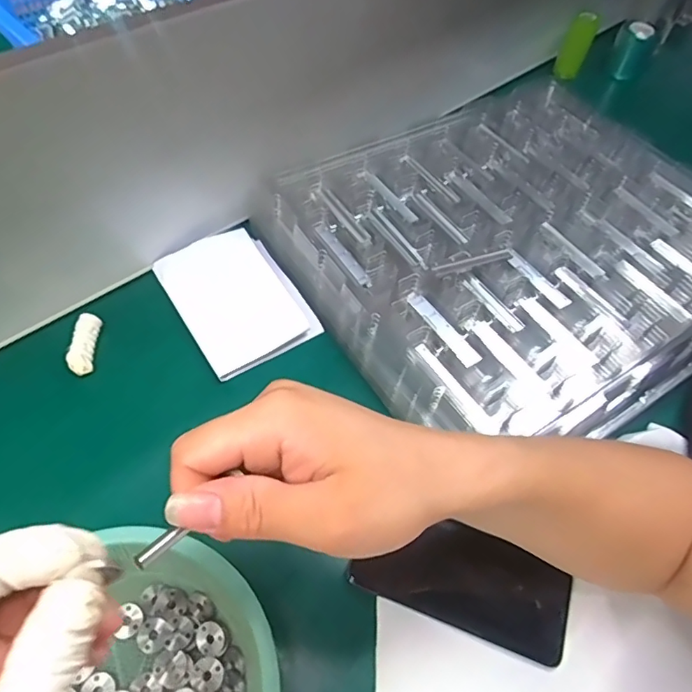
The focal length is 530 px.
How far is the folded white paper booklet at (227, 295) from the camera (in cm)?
51.5
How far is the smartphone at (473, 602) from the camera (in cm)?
37.7
